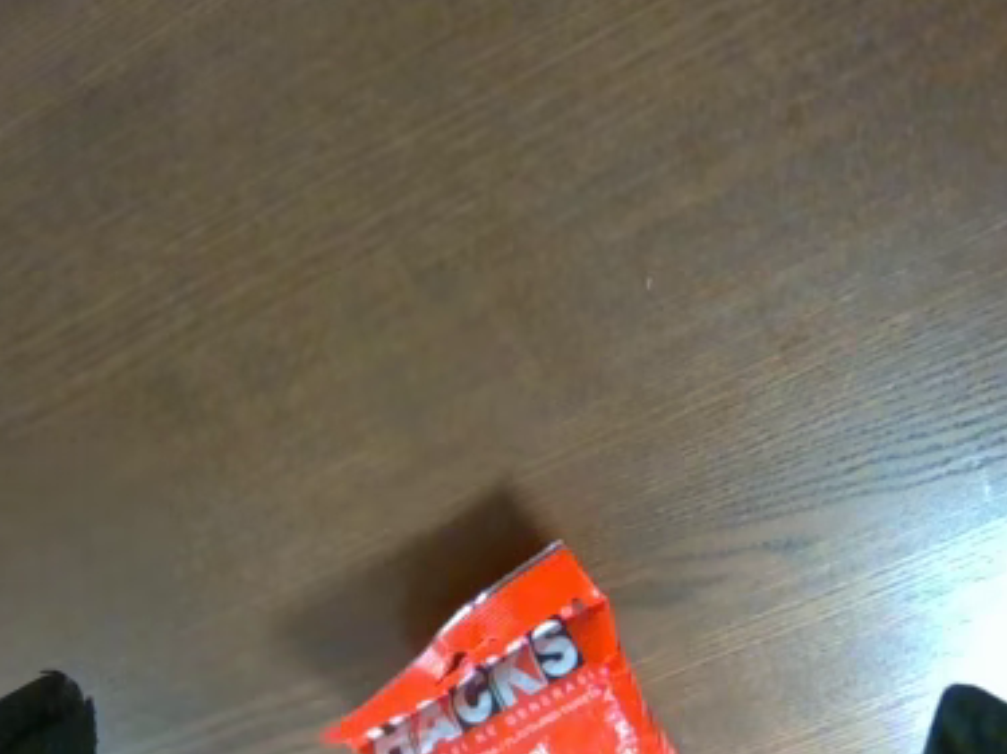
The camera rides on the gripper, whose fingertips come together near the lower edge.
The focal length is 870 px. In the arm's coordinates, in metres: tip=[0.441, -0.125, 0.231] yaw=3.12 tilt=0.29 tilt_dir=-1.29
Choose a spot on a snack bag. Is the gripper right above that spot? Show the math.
Snack bag: pixel (516, 741)
Spot straight below the gripper: (564, 403)
Gap right in the picture ≈ -0.014 m
Gap up in the picture ≈ -0.118 m
Picture right, in the arm's axes = (cos(yaw), sin(yaw)) = (cos(3.12), sin(3.12)) = (-1.000, 0.022)
Picture up, in the arm's axes = (-sin(yaw), cos(yaw)) = (-0.022, -1.000)
Move = gap right * picture right + gap up * picture up = -0.014 * (-1.000, 0.022) + (-0.118) * (-0.022, -1.000) = (0.017, 0.118) m
Goal = tip + move = (0.441, -0.125) + (0.017, 0.118) = (0.458, -0.007) m
Length of the move = sqrt(0.017^2 + 0.118^2) = 0.119 m
Lined up (within 0.02 m)? 0.119 >= 0.02, so no
